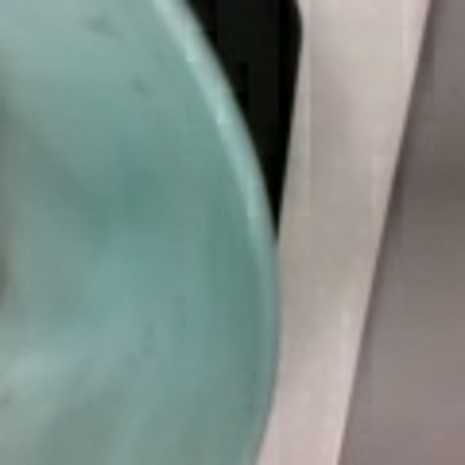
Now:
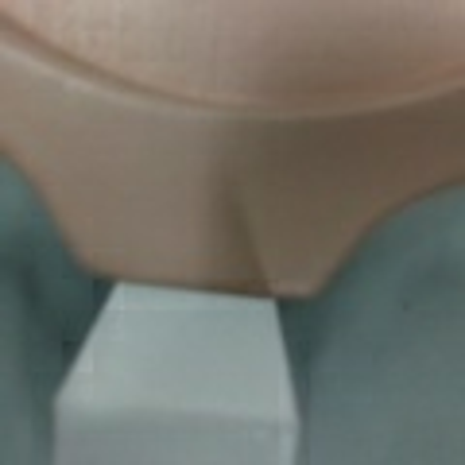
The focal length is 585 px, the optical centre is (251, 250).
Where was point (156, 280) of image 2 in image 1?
out of view
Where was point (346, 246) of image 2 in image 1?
out of view
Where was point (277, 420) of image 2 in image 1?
out of view
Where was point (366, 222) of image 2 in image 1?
out of view
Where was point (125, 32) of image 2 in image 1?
out of view
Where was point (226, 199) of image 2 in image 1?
out of view
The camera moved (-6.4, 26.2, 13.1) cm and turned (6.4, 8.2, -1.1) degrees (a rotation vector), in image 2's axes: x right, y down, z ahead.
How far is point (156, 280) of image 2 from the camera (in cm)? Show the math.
Match in image 1: out of view, so can't triangulate
Depth by eye ≈ 6.9 cm
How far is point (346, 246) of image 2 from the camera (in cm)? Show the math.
Match in image 1: out of view, so can't triangulate
Depth by eye ≈ 6.8 cm
